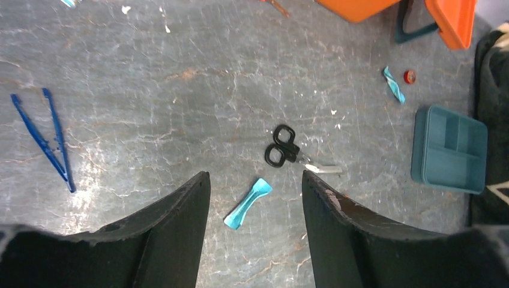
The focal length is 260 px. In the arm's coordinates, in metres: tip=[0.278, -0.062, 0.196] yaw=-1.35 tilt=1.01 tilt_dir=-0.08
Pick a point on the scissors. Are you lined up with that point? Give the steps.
Scissors: pixel (287, 148)
Where the gripper would land if lowered vertically: (192, 169)
Gap right in the picture ≈ 0.134 m
Gap up in the picture ≈ 0.027 m
Picture right, in the arm's axes = (cos(yaw), sin(yaw)) = (cos(-1.35), sin(-1.35)) = (0.219, -0.976)
Picture up, in the arm's axes = (-sin(yaw), cos(yaw)) = (0.976, 0.219)
Move = gap right * picture right + gap up * picture up = 0.134 * (0.219, -0.976) + 0.027 * (0.976, 0.219) = (0.056, -0.125) m
Goal = tip + move = (0.278, -0.062) + (0.056, -0.125) = (0.334, -0.187) m
Length of the move = sqrt(0.056^2 + (-0.125)^2) = 0.137 m
Lined up (within 0.02 m)? 0.137 >= 0.02, so no
